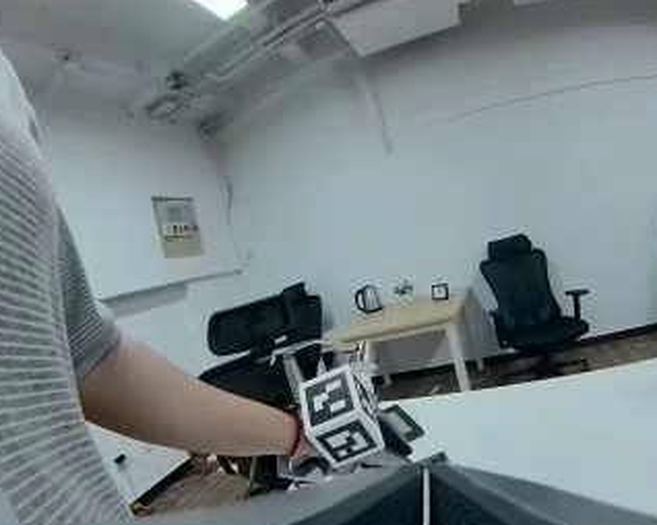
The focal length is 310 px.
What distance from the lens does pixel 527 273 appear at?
6.289 ft

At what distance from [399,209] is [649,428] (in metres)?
2.40

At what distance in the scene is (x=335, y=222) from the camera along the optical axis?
9.311ft

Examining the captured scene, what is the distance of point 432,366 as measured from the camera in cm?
252.5

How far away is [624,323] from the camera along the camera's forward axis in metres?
1.72

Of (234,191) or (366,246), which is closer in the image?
(366,246)

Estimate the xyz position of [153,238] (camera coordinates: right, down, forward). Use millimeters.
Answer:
(-1431, -219, 2597)

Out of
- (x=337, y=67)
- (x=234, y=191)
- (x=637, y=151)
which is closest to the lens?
(x=637, y=151)

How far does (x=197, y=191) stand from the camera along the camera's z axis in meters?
3.10

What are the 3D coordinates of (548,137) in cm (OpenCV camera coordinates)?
(158.5, -103.2, 196.0)

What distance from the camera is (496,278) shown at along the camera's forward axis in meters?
2.02

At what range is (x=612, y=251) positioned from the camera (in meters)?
1.76

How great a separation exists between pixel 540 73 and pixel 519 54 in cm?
23.0

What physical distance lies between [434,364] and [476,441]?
2262 millimetres

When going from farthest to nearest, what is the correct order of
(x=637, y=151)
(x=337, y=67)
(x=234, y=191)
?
1. (x=234, y=191)
2. (x=337, y=67)
3. (x=637, y=151)

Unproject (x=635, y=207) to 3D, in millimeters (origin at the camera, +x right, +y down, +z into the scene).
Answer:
(2238, -533, 1652)

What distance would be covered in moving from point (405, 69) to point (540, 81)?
1.09 metres

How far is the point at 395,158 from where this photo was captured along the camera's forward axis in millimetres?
2547

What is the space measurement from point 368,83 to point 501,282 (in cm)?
201.7

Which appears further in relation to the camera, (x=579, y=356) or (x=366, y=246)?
(x=366, y=246)

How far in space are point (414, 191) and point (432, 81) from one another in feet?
3.06

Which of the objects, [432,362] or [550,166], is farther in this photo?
[432,362]

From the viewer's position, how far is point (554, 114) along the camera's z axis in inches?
75.73
